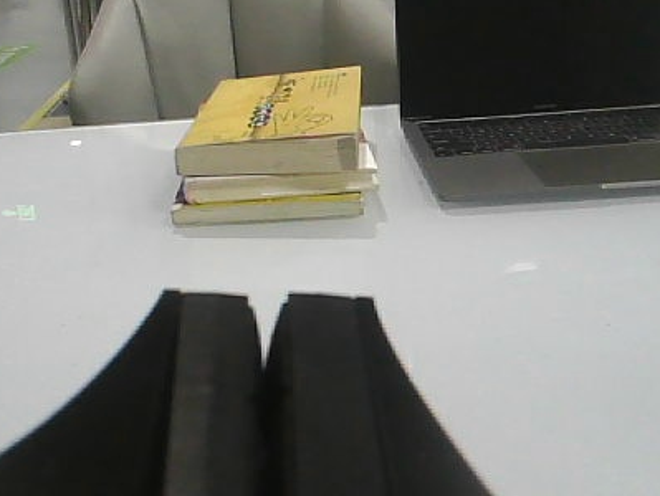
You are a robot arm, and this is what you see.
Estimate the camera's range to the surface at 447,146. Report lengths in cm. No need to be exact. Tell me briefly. Somewhere near 75 cm.
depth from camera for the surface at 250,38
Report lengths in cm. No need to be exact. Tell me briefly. 117 cm from the camera.
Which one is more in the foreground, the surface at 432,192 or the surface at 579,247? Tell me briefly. Pretty sure it's the surface at 579,247.
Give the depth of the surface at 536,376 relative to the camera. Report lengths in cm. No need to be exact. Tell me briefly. I'd estimate 45 cm.
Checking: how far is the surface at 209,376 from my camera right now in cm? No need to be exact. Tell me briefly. Around 10 cm.
